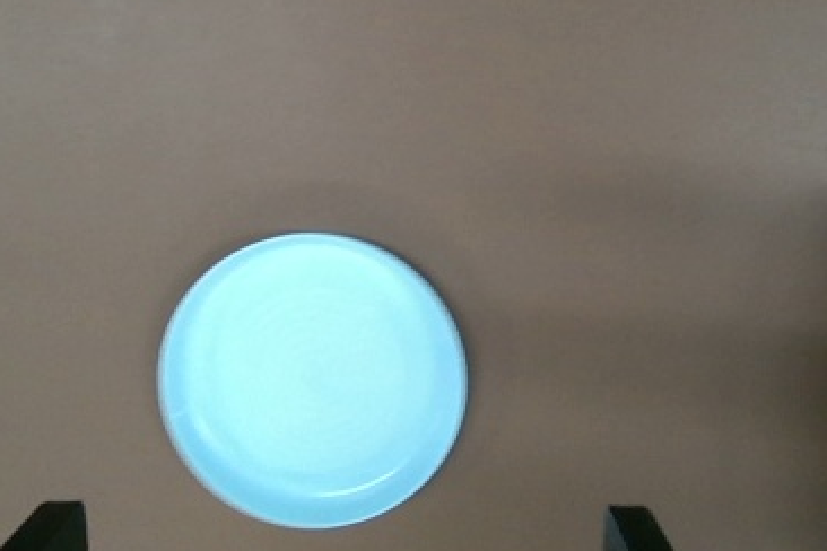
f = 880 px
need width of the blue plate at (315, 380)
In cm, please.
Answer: The width across the blue plate at (315, 380) works out to 18.9 cm.
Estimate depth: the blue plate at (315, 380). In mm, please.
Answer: From the lens, the blue plate at (315, 380) is about 547 mm away.
